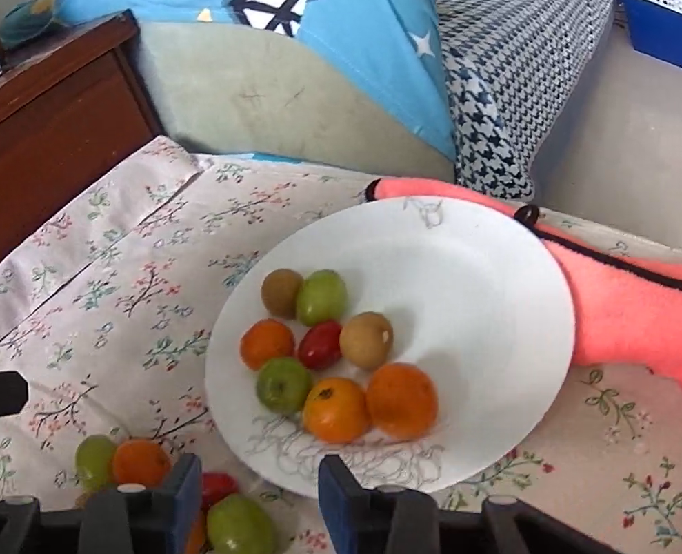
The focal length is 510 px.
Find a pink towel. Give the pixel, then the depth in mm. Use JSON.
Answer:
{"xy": [676, 330], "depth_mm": 214}

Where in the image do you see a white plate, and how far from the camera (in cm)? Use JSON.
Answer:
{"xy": [469, 295], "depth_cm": 28.8}

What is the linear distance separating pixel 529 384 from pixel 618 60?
1.593 m

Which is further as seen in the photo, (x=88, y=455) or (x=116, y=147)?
(x=116, y=147)

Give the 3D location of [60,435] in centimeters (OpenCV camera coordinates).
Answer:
(-17.7, 9.8, 27.9)

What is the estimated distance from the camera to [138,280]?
38.7cm

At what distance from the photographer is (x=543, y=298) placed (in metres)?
0.259

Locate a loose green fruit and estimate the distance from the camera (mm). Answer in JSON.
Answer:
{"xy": [241, 530], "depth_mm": 196}

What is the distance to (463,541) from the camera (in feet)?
0.280

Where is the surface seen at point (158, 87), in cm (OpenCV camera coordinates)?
(-19.0, -21.5, 51.3)

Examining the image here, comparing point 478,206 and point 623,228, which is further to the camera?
point 623,228

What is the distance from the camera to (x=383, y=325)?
0.867 feet

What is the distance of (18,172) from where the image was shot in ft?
1.330

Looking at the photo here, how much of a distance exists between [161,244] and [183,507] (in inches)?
14.10

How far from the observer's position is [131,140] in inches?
20.20

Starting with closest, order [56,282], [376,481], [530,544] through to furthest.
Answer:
1. [530,544]
2. [376,481]
3. [56,282]

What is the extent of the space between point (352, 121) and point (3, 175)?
31.6 centimetres

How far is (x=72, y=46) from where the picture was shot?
0.407m

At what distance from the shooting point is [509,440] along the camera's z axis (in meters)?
0.208

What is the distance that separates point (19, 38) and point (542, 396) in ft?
2.462
